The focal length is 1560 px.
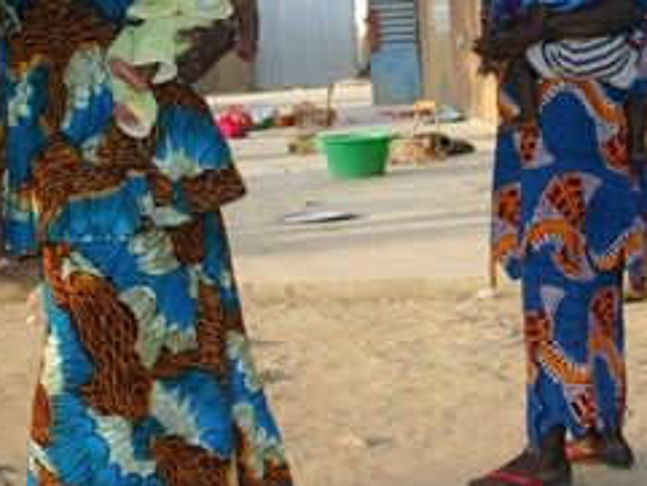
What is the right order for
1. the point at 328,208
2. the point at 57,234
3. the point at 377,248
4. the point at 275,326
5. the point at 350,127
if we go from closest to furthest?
1. the point at 57,234
2. the point at 275,326
3. the point at 377,248
4. the point at 328,208
5. the point at 350,127

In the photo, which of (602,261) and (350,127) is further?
(350,127)

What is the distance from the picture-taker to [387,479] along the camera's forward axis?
4.23m

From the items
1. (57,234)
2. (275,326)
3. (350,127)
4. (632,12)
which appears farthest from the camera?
(350,127)

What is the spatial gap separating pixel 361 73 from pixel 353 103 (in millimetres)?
11313

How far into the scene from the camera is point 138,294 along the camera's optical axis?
323 cm

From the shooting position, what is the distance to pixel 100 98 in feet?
10.4

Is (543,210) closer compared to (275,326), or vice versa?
(543,210)

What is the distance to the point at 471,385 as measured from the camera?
523cm

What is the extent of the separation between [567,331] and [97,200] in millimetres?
1385

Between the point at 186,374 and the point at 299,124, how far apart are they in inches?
575

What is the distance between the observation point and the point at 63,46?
3.21m

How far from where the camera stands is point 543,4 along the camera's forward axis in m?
3.90

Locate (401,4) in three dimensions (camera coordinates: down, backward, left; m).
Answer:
(-3.12, -20.30, -1.02)

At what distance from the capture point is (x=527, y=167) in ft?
13.1

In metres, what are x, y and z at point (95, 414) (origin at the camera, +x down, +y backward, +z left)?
(0.35, -3.24, 0.47)

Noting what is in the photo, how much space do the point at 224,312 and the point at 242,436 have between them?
280 millimetres

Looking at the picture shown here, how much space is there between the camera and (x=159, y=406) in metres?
3.30

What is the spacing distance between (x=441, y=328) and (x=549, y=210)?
225cm

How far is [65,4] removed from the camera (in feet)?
10.5

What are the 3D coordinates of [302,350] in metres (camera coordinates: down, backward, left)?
(0.40, -5.91, 0.08)

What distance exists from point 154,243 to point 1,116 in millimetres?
449

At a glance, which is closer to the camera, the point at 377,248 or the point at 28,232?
the point at 28,232
